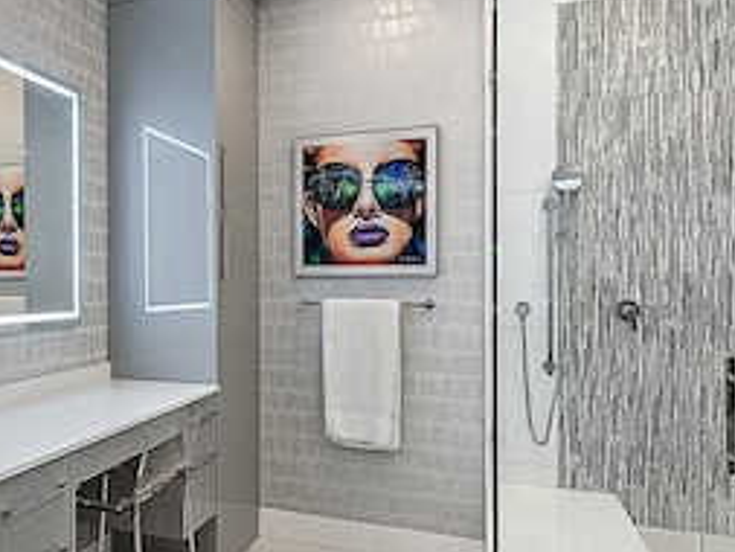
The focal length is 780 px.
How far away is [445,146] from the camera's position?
359 centimetres

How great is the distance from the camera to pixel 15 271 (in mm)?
2561

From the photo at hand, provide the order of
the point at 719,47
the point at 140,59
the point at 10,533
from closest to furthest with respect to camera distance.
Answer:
the point at 10,533 < the point at 719,47 < the point at 140,59

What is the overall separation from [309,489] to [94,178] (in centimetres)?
176

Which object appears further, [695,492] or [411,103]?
[411,103]

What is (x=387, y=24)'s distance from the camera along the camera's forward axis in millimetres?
3640

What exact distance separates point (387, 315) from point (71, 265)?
1.39 m

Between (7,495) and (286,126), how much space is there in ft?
7.93

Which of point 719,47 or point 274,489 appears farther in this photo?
point 274,489

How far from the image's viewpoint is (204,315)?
3.18 m

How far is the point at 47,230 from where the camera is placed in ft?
9.09

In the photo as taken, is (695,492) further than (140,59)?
No

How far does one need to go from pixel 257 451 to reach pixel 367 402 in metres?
0.63

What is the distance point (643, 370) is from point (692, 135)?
0.73 m

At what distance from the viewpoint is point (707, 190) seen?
98.0 inches

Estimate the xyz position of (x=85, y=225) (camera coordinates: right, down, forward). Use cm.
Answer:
(-118, -21, 306)

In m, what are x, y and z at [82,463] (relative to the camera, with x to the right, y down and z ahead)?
(-0.81, 0.53, 2.06)

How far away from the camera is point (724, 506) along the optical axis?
2580mm

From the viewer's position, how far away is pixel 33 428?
217cm

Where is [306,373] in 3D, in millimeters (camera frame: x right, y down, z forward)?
(-323, 467, 3696)

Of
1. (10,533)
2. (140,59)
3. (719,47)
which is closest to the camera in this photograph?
(10,533)

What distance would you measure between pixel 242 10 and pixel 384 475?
7.32ft

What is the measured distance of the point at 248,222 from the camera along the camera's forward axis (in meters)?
3.61
